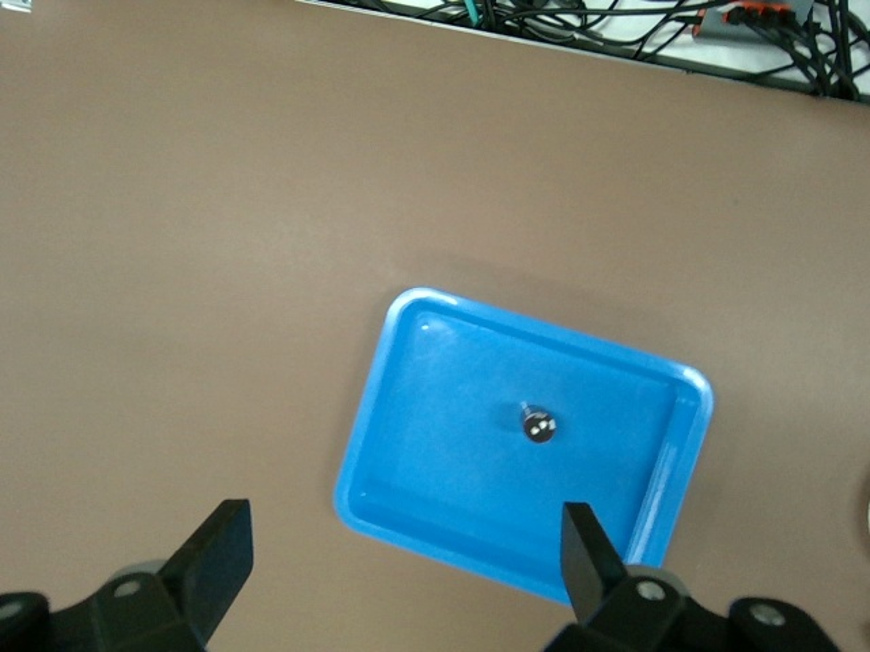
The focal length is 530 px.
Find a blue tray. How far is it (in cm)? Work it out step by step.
Location: (445, 478)
Edge pixels: (360, 403), (681, 501)
Size in pixels = √((681 − 360)² + (501 − 403)²) = 336 px
Physical size ≈ 33.8 cm
Depth = focal length × physical size / size in pixels = 530 × 33.8 / 336 = 53.3 cm
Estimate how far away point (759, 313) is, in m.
0.536
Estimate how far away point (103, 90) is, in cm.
59.1
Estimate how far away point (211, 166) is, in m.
0.582
